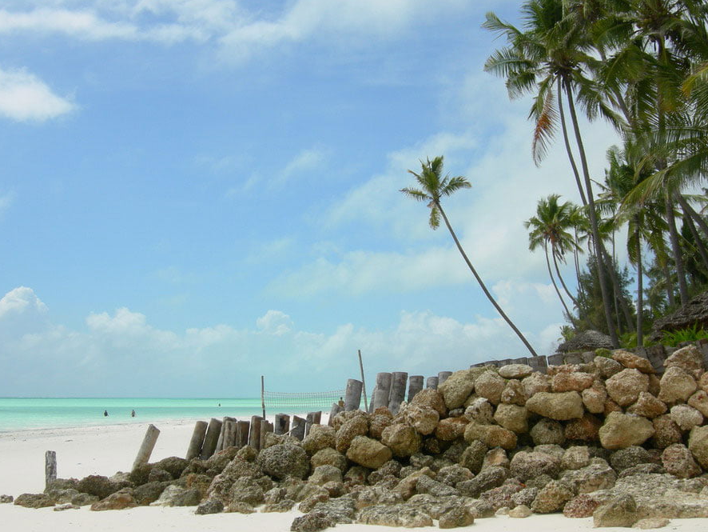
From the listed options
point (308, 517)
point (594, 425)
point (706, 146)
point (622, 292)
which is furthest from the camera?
point (622, 292)

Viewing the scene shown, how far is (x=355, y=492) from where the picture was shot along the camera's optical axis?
7.75 metres

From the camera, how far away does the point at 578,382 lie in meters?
8.15

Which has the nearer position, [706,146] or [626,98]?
[706,146]

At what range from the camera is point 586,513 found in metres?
6.23

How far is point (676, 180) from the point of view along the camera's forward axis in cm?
1600

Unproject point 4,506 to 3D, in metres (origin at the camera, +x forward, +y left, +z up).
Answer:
(9.38, 4.93, -3.38)

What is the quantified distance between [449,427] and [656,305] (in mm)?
30527

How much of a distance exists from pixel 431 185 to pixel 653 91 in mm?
11607

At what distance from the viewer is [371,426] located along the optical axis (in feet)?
29.1

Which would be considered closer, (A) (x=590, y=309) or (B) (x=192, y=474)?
(B) (x=192, y=474)

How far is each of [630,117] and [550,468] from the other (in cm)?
1433

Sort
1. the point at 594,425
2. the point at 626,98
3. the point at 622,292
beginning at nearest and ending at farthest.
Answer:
the point at 594,425 < the point at 626,98 < the point at 622,292

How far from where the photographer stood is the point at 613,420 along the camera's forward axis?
305 inches

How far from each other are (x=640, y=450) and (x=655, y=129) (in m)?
12.2

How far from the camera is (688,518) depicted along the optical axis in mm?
5817

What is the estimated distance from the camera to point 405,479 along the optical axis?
768 centimetres

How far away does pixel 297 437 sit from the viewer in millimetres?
10276

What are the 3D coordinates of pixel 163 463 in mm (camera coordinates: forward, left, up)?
(9921, 2842, -2943)

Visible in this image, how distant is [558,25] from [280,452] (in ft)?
50.6

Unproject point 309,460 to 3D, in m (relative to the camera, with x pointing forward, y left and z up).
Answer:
(9.07, 0.60, -2.65)

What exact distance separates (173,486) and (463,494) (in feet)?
13.5

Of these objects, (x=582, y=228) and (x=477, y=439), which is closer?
(x=477, y=439)
